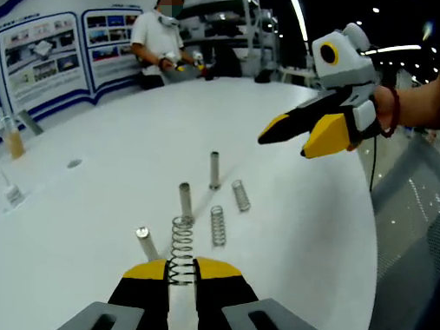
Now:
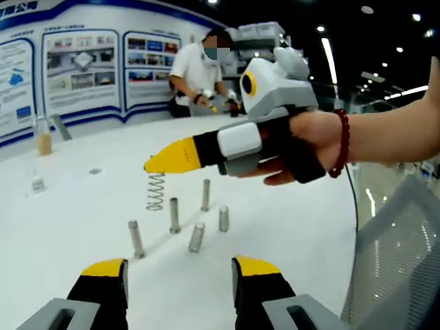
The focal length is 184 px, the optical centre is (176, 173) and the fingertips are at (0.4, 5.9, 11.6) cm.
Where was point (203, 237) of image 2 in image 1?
[224, 224]
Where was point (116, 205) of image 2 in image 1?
[109, 198]
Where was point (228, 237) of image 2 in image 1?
[252, 218]
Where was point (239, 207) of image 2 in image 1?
[253, 179]
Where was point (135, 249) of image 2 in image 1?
[149, 257]
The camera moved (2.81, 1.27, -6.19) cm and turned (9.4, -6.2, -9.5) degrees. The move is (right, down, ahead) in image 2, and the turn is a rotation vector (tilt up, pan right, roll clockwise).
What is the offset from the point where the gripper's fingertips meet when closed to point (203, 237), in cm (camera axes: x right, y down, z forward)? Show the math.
In image 1: (224, 224)
Lens distortion: small
With the camera's turn undone = (224, 224) rotated by (-9.4, 6.2, 9.5) degrees = (237, 271)
Shift in x = 237 − 203 = 34 px
Pixels from centre = 237 − 176 = 61 px
Depth = (focal length × move right − pixels from centre × move ahead) ÷ shift = (184 × 2.81 − 61 × (-6.19)) ÷ 34 = (517.04 − (-377.59)) ÷ 34 = 894.63 ÷ 34 = 26.3 cm
Right of the camera ≈ 4.1 cm
Down from the camera ≈ 9.7 cm
From the fingertips = (right, down, depth) − fingertips = (4.1, 9.7, 26.3) − (0.4, 5.9, 11.6) = (3.7, 3.8, 14.7) cm
Would closing now pinch that exact spot? no
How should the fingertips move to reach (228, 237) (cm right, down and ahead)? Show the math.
In image 1: (252, 218)
Lens distortion: small
With the camera's turn undone = (252, 218) rotated by (-9.4, 6.2, 9.5) degrees = (270, 270)
Shift in x = 270 − 228 = 42 px
Pixels from centre = 270 − 176 = 94 px
Depth = (focal length × move right − pixels from centre × move ahead) ÷ shift = (184 × 2.81 − 94 × (-6.19)) ÷ 42 = (517.04 − (-581.86)) ÷ 42 = 1098.9 ÷ 42 = 26.2 cm
Right of the camera ≈ 8.0 cm
Down from the camera ≈ 9.8 cm
From the fingertips = (right, down, depth) − fingertips = (8.0, 9.8, 26.2) − (0.4, 5.9, 11.6) = (7.6, 3.9, 14.6) cm
Would closing now pinch that exact spot? no
